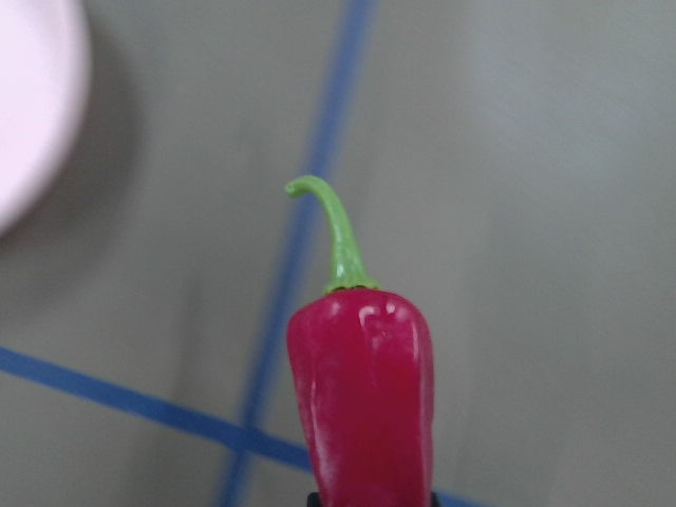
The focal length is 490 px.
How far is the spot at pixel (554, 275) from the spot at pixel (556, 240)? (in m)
~0.017 metres.
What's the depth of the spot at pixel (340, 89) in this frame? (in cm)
~24.4 centimetres.
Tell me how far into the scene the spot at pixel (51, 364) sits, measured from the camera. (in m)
~0.220 metres.
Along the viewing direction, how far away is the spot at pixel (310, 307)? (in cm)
~13.2 centimetres.
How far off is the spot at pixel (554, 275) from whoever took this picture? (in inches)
~9.4 inches.
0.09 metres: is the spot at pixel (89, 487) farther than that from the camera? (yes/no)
Yes.
